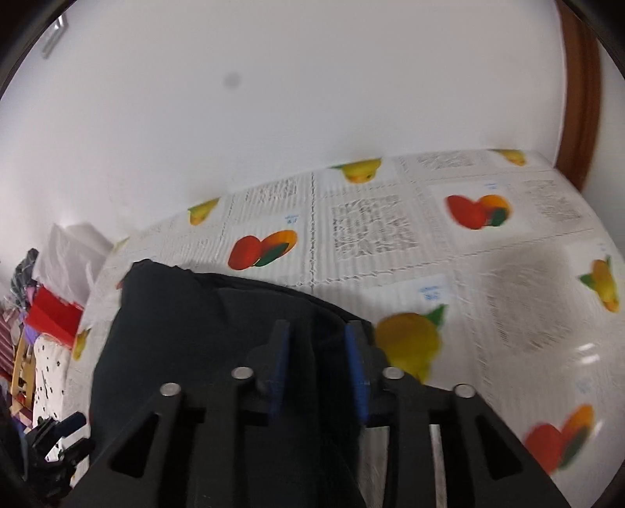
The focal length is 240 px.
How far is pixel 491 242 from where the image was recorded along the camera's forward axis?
0.186 m

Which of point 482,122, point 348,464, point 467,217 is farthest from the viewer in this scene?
point 482,122

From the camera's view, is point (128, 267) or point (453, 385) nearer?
point (453, 385)

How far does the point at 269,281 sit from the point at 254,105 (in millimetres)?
224

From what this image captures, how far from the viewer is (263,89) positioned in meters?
0.235

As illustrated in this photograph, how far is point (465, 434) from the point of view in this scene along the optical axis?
0.156ft

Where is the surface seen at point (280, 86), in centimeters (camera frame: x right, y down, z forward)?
(-4.6, -22.0, 23.4)

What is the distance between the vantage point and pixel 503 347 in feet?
0.436

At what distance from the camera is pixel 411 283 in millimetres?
188

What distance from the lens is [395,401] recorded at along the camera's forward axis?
0.067 m

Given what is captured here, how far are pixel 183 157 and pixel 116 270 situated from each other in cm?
25.6

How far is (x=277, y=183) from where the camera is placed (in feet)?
1.106

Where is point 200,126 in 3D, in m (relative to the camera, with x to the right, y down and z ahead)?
(-0.162, -0.194, 0.264)

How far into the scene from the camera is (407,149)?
0.299m

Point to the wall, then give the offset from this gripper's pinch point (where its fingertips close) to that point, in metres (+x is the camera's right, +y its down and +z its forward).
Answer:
(313, 98), offset (-0.006, -0.246, 0.118)

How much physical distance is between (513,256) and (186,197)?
0.461 meters

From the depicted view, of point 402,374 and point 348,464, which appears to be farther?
point 348,464

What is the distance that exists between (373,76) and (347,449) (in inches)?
14.21
